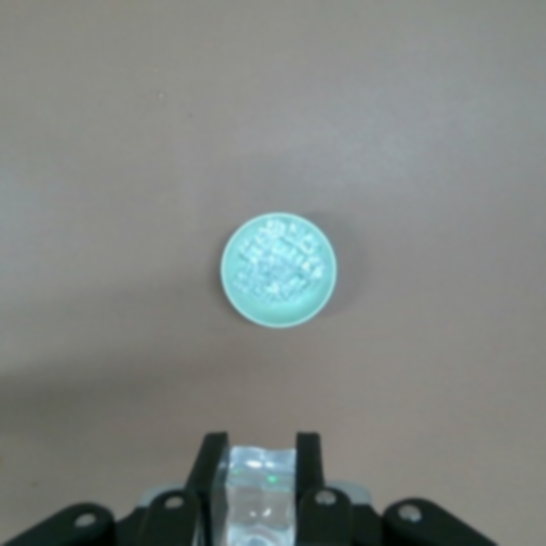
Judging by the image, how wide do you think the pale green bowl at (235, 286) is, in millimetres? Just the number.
137
